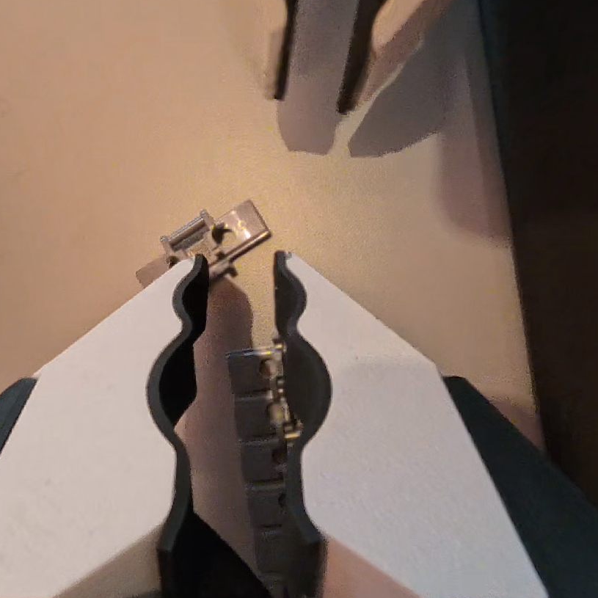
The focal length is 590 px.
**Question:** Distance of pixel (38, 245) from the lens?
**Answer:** Its depth is about 6.6 inches.

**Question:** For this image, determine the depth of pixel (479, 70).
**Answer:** Looks like 6.5 inches.

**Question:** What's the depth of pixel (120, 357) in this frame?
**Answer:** The camera is 3.8 inches from pixel (120, 357).

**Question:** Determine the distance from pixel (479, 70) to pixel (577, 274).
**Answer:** Close to 2.4 inches.

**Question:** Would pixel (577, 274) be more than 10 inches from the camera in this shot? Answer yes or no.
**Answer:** No

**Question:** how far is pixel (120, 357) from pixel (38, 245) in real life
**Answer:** I'd say 3.6 inches.

